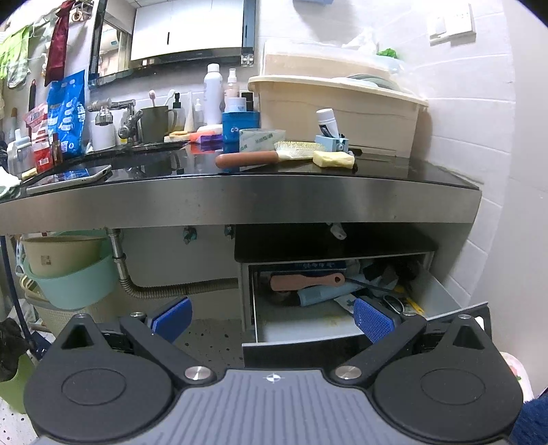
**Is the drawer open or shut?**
Open

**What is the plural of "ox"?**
Oxen

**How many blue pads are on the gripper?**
There are two blue pads on the gripper.

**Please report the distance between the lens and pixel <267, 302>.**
56.7 cm

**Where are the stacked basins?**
The stacked basins are under the countertop, on the left.

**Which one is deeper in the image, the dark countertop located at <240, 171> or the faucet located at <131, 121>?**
The faucet

